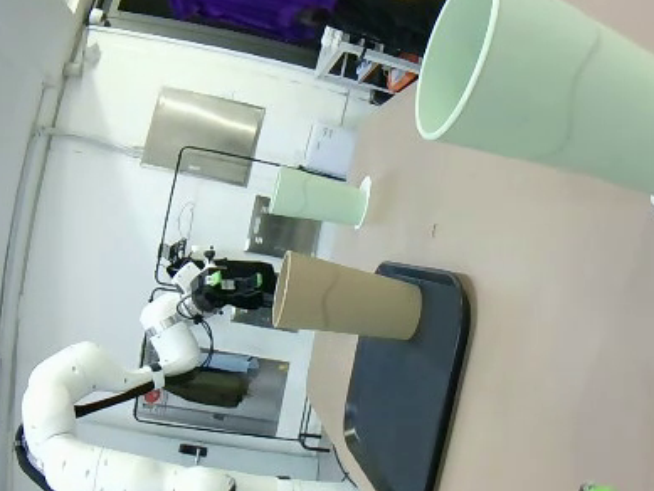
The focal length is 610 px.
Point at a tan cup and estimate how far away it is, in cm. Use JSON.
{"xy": [325, 296], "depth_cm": 64.1}
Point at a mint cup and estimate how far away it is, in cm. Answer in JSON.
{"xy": [527, 81], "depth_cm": 22.9}
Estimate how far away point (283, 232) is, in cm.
437.4
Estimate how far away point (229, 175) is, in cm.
425.5
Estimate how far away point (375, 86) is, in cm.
363.0
